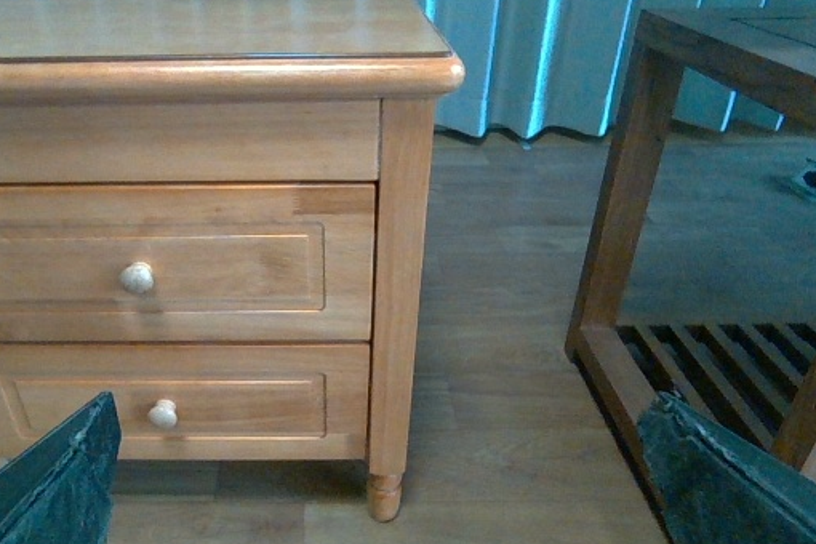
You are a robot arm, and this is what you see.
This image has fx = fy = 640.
(1) Can you tell me the distance from the gripper's fingers to the drawer at (250, 261)? In inches, please. Roughly is fine. Reply in plain English.
Solution: I estimate 16 inches.
(2) How far should the end effector advance along its axis to be level with the round wooden knob at (136, 277)? In inches, please. Roughly is fine. Reply in plain English.
Solution: 13 inches in the pointing direction.
(3) Is the gripper currently to the right of the round wooden knob at (136, 277), so that it must move left?
Solution: Yes.
